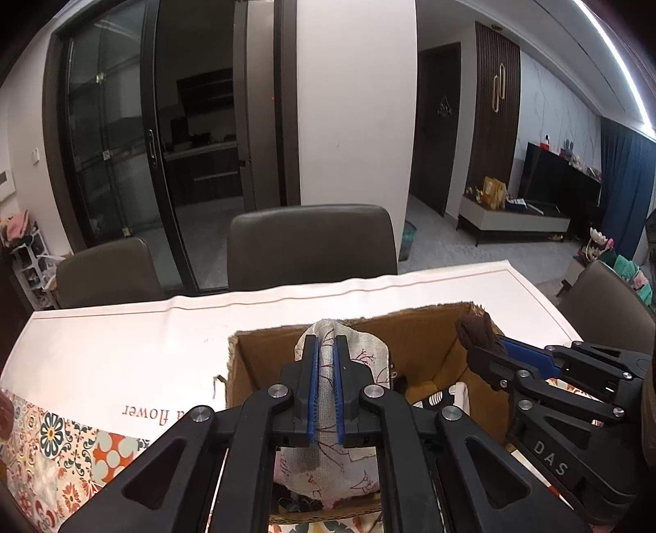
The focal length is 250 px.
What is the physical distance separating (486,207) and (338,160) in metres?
1.591

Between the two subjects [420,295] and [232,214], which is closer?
[420,295]

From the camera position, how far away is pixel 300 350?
120 millimetres

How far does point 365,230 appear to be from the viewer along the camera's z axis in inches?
21.17

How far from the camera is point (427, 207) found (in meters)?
2.844

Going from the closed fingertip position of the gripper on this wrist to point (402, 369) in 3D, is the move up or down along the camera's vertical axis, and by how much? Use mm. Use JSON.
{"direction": "down", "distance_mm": 68}

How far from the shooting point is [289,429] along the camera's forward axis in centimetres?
6.3

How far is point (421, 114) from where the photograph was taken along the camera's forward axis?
2.605 meters

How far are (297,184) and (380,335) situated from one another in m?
1.079

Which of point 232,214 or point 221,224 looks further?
point 232,214

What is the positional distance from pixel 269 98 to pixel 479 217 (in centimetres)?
195.5

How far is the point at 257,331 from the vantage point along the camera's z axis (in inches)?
7.63

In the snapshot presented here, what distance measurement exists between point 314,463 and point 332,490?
0.68 inches

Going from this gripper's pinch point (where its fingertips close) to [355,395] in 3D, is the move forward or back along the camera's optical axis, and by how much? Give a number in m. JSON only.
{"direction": "back", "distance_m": 0.053}

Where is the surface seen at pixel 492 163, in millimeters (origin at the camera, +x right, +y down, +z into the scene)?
(1706, -1174, 1956)

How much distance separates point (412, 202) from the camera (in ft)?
9.805

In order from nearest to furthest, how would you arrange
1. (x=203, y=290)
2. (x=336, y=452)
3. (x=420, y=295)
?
(x=336, y=452) < (x=420, y=295) < (x=203, y=290)

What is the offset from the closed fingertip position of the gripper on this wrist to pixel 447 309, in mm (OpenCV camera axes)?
(115, -6, 87)

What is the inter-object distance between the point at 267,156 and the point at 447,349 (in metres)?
1.275

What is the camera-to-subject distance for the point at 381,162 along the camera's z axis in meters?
1.148

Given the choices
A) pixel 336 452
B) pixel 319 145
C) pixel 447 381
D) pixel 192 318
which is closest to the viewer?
pixel 336 452

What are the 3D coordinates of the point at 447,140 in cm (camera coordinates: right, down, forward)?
(135.0, -152.5, 224.4)

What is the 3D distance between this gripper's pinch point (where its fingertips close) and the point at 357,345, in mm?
21

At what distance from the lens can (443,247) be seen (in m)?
2.044

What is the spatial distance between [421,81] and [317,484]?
3.684 m

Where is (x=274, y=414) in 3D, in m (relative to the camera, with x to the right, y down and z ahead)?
(-0.015, 0.042, 0.069)

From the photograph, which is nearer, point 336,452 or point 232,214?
point 336,452
